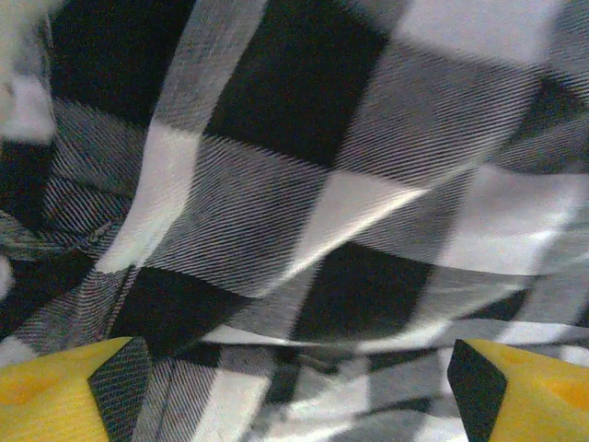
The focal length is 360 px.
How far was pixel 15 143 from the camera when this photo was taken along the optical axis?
0.288ft

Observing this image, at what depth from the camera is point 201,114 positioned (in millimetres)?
94

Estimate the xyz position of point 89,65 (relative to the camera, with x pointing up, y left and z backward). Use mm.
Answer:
(37, 49, -85)

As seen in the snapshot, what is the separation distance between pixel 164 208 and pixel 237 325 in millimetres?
49

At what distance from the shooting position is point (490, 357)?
0.254 ft

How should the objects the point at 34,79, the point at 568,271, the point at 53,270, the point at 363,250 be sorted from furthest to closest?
the point at 568,271, the point at 363,250, the point at 53,270, the point at 34,79

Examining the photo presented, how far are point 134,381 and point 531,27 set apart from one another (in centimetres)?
14.3

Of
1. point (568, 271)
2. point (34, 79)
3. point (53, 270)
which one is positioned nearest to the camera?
point (34, 79)

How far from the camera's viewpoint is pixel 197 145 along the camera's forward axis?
9.7cm

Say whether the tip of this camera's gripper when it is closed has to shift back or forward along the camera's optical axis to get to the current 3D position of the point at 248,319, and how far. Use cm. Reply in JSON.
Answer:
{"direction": "forward", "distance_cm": 3.0}

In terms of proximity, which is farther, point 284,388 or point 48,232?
point 284,388

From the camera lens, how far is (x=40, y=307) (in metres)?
0.105

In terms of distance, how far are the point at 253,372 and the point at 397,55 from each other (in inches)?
4.60

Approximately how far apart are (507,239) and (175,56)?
12.7 centimetres

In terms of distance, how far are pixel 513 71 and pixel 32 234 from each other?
14.3 centimetres

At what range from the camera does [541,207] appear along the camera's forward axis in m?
0.130

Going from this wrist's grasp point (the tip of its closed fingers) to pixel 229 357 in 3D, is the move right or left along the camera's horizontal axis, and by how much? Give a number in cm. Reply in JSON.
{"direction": "left", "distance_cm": 2.5}

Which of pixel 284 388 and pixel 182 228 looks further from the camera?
pixel 284 388

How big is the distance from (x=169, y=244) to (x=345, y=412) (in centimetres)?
11.4

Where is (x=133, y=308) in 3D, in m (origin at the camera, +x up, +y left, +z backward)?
(-0.026, 0.048, -0.107)

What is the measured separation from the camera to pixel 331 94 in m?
0.099

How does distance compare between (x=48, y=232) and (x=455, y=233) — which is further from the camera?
(x=455, y=233)

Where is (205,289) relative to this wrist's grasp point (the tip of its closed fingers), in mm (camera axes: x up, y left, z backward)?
(9, 27, -12)

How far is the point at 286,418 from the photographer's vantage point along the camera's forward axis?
0.153m

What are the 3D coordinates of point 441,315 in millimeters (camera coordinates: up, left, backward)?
(-37, -58, -141)

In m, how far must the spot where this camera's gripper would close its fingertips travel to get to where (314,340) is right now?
0.041

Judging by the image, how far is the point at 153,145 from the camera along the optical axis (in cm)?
9.4
